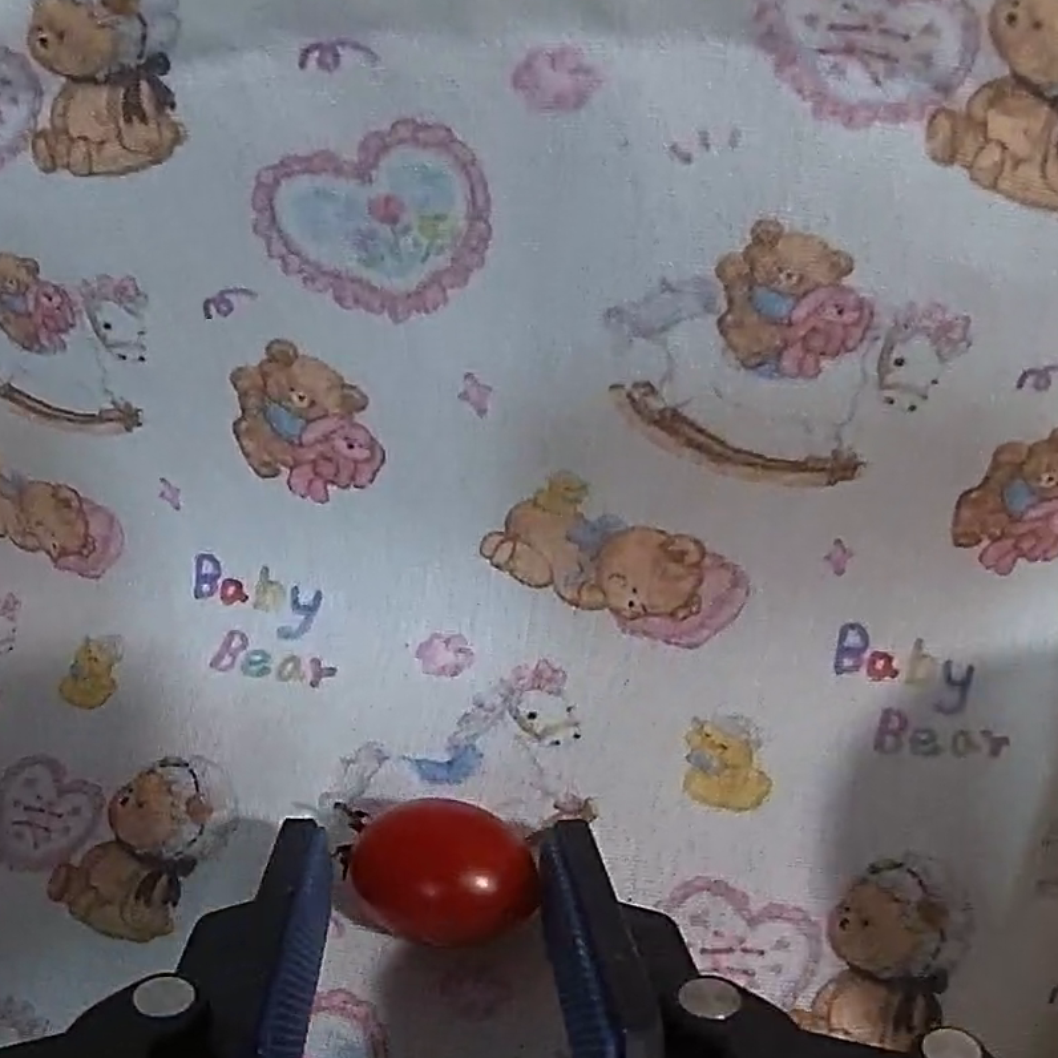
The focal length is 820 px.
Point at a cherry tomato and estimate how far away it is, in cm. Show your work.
Location: (445, 869)
Edge pixels: (370, 908), (516, 835)
Apparent size = √((516 − 370)² + (908 − 835)²) = 163 px
True size ≈ 2.4 cm
Depth = focal length × true size / apparent size = 820 × 2.4 / 163 = 12.1 cm
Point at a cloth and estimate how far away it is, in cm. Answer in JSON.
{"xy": [436, 402], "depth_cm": 13.1}
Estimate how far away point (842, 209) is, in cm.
8.7
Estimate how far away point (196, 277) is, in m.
0.122
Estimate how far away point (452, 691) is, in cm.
15.4
